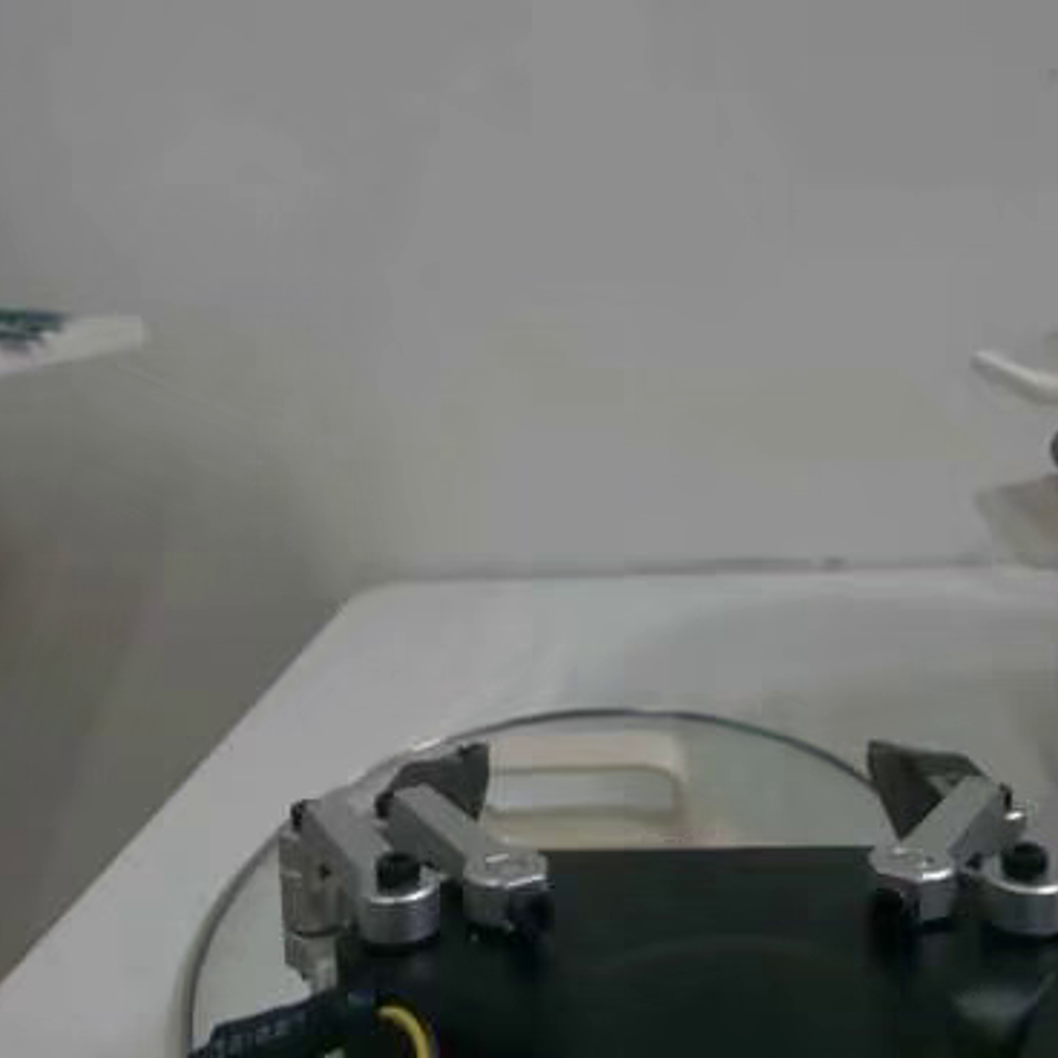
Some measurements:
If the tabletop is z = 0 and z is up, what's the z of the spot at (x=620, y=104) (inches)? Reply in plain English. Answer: Its height is 12.6 inches.
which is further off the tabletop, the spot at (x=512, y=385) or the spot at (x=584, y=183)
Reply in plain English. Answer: The spot at (x=584, y=183) is higher.
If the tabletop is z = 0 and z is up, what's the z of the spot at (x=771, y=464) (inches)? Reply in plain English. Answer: It's 3.0 inches up.
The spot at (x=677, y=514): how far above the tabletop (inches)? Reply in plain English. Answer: Its height is 1.6 inches.
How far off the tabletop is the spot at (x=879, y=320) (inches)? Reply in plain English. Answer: Its height is 6.9 inches.
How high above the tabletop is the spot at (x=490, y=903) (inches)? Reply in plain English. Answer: Its height is 6.5 inches.
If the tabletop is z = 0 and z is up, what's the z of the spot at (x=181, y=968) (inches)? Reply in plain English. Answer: Its height is 0.0 inches.
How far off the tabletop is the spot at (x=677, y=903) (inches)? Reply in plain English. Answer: It's 6.3 inches up.
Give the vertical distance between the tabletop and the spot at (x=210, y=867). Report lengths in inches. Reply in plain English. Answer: Its height is 0.0 inches.
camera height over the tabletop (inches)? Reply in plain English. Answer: It's 9.8 inches up.
